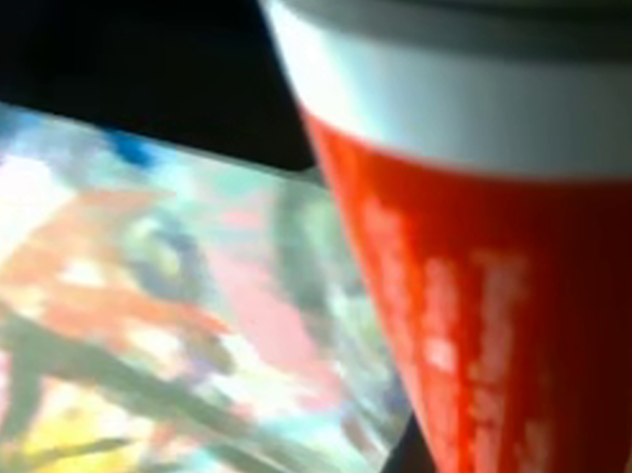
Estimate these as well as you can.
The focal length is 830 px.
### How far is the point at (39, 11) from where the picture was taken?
The depth is 13.7 centimeters.

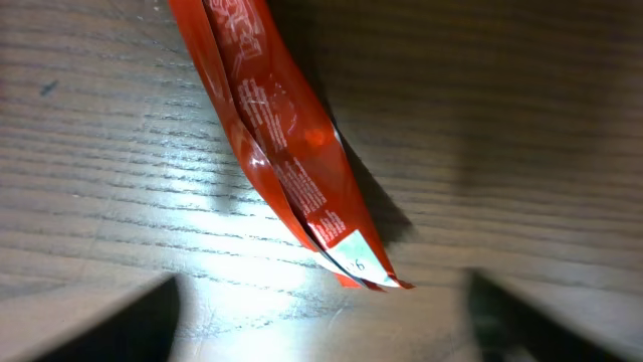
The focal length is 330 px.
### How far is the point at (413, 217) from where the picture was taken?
The depth is 12.0 centimeters.

